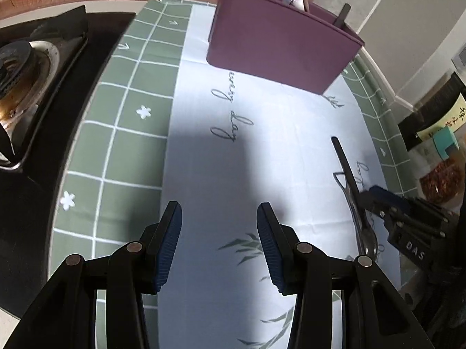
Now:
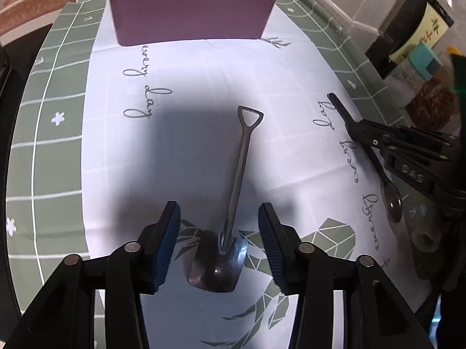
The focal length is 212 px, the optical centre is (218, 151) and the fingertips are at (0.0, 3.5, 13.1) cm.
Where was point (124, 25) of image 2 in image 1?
[221, 48]
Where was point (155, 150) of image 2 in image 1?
[236, 171]
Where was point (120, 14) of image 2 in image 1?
[222, 38]
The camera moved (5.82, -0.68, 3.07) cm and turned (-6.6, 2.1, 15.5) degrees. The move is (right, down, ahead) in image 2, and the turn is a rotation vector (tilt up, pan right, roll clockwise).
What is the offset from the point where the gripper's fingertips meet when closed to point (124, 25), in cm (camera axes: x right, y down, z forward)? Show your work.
In image 1: (221, 48)
Lens distortion: too large to triangulate
Depth ~ 17.5 cm
Right of the camera ~ -9.7 cm
Down from the camera ~ -13.1 cm
Offset = (right, down, depth) - fingertips = (-9.7, -13.1, 17.5) - (0.0, 3.5, 13.1) = (-9.7, -16.6, 4.4) cm
Would closing now pinch that exact spot? no
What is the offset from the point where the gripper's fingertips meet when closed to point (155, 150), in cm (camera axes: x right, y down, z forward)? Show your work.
In image 1: (236, 171)
Lens distortion: small
Corrected for the turn = (236, 171) rotated by (6.6, -2.1, -15.5) degrees = (230, 142)
Parallax in x = 230 - 155 = 75 px
Pixels from centre = 230 - 218 = 12 px
Depth = (focal length * move right - pixels from centre * move ahead) / parallax = (212 * 5.82 - 12 * 3.07) / 75 = (1233.84 - 36.84) / 75 = 1197 / 75 = 16.0 cm
Right of the camera ~ -4.9 cm
Down from the camera ~ -0.1 cm
Offset = (right, down, depth) - fingertips = (-4.9, -0.1, 16.0) - (0.0, 3.5, 13.1) = (-4.9, -3.6, 2.9) cm
Would closing now pinch that exact spot? no
